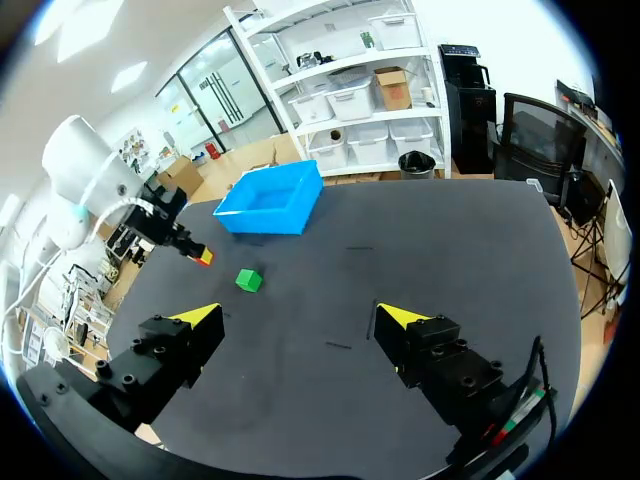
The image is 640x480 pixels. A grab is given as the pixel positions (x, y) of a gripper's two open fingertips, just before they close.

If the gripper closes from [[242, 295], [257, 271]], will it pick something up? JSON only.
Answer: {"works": true}

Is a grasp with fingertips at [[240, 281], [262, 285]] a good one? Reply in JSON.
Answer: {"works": true}

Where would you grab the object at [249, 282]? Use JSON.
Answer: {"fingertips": [[248, 299], [252, 268]]}

